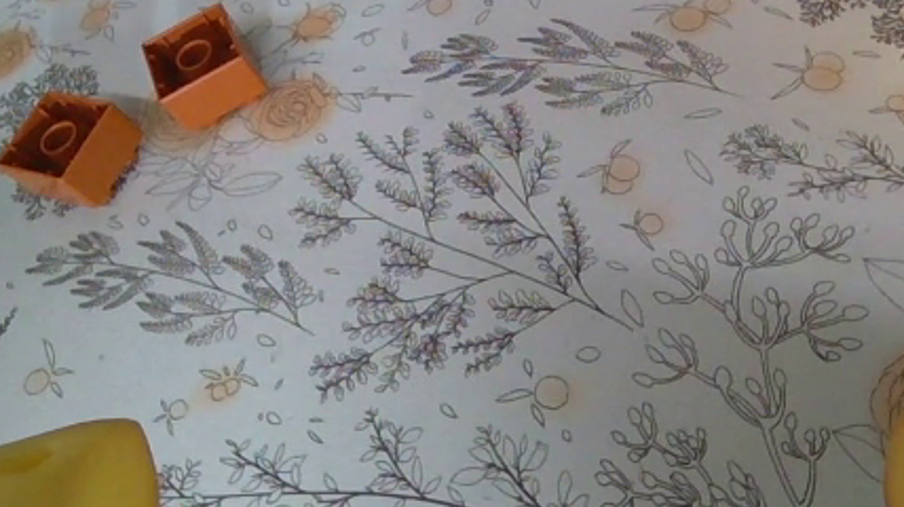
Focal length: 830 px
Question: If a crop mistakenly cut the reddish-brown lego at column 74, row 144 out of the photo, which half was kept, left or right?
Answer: Right

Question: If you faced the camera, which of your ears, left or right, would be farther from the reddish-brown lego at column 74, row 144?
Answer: Left

